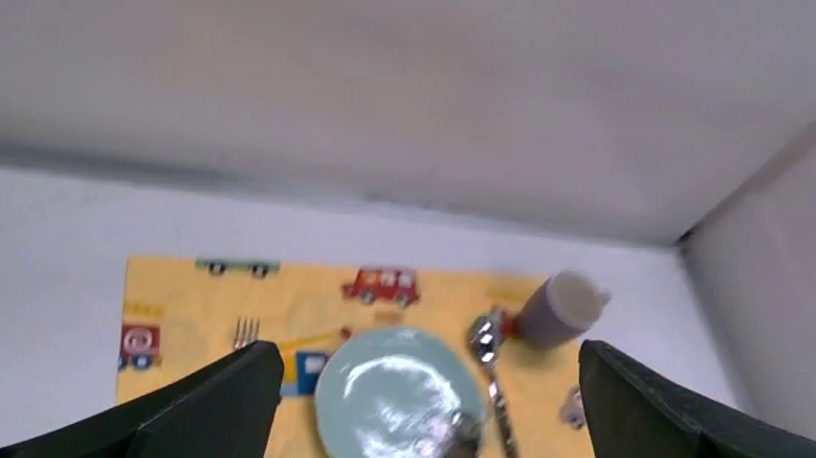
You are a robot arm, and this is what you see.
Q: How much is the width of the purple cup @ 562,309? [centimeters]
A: 7.8 cm
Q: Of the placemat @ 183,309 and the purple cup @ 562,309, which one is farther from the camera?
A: the purple cup
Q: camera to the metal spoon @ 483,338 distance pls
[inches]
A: 27.9 in
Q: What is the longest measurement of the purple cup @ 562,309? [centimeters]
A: 11.1 cm
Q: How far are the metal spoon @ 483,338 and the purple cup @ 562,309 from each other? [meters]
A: 0.107 m
